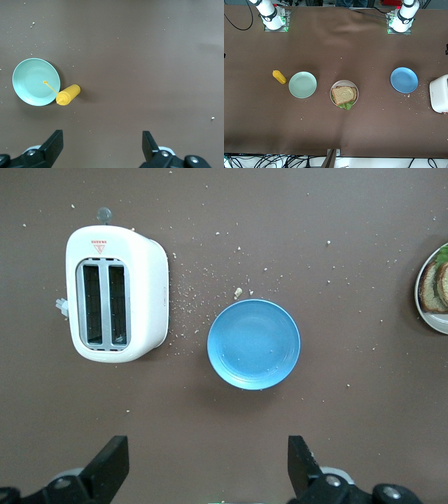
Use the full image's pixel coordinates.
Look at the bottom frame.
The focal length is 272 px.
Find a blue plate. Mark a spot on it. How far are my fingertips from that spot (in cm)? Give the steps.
Where the fingertips would meet: pixel (209, 441), depth ~ 16.4 cm
Blue plate: pixel (254, 343), depth ~ 59.3 cm
Ahead = object depth - fingertip depth = 59.3 - 16.4 = 42.9 cm
Right of the fingertips ~ 7.2 cm
Down from the fingertips ~ -5.1 cm
Total distance = sqrt(ahead**2 + right**2 + down**2) = sqrt(42.9**2 + 7.2**2 + (-5.1)**2) = 43.8 cm
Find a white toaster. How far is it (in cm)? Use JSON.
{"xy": [118, 293], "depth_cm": 44.7}
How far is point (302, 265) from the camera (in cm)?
56.5
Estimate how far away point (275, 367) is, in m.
0.597
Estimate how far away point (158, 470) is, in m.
0.663
